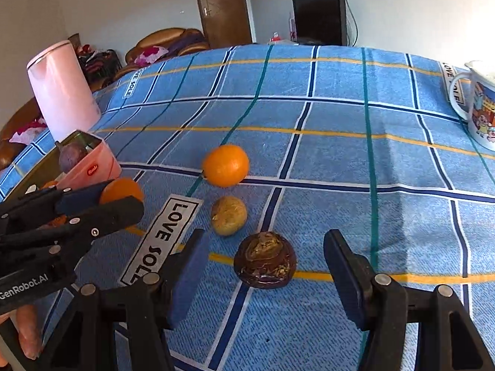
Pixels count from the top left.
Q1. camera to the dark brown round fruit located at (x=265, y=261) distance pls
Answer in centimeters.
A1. The estimated depth of the dark brown round fruit located at (x=265, y=261) from the camera is 12.3 cm.

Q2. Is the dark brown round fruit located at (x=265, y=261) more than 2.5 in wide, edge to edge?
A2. No.

